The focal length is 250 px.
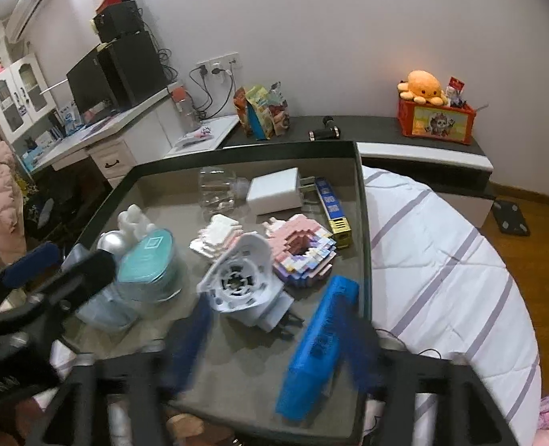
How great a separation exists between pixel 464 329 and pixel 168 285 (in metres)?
0.240

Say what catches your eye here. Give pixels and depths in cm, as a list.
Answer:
- blue box (321, 341): 13.6 cm

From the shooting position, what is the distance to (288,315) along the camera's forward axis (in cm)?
16.7

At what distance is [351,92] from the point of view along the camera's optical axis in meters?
1.013

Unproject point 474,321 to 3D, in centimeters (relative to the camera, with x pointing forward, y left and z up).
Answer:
(12.8, -15.1, -7.1)

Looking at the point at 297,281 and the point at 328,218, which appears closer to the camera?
the point at 297,281

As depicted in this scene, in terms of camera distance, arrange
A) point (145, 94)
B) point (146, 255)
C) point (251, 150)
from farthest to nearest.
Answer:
point (145, 94) → point (251, 150) → point (146, 255)

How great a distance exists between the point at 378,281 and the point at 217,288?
120 mm

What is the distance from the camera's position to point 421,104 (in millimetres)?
751

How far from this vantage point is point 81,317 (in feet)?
0.479

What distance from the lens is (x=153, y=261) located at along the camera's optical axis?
0.619 ft

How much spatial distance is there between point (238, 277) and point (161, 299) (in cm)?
8.6

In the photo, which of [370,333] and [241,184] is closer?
[370,333]

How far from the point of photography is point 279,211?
0.248 meters

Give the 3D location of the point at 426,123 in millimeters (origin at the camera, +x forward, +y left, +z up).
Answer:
(811, -620, 413)

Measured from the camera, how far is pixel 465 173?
746mm

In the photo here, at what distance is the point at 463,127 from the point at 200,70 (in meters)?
1.284

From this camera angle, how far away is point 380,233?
0.675 ft
